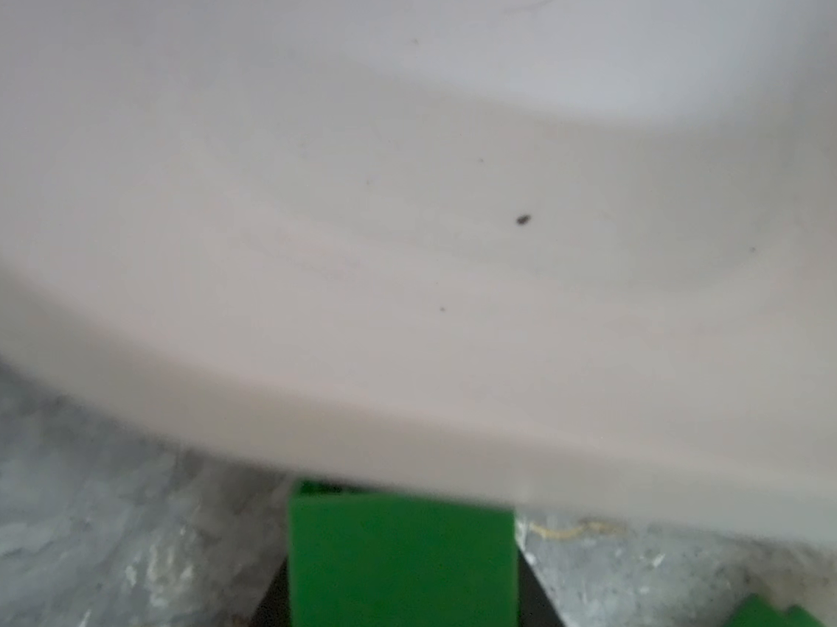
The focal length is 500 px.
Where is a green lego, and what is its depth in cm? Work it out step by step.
Pixel: (403, 570)
Endpoints: (289, 599), (518, 599)
Size in the image = 518 - 289 = 229 px
Actual size ≈ 3.3 cm
Distance = focal length × actual size / size in the image = 500 × 3.3 / 229 = 7.2 cm
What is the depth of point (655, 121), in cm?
10.2
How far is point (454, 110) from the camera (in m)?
0.096
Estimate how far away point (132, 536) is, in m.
0.096
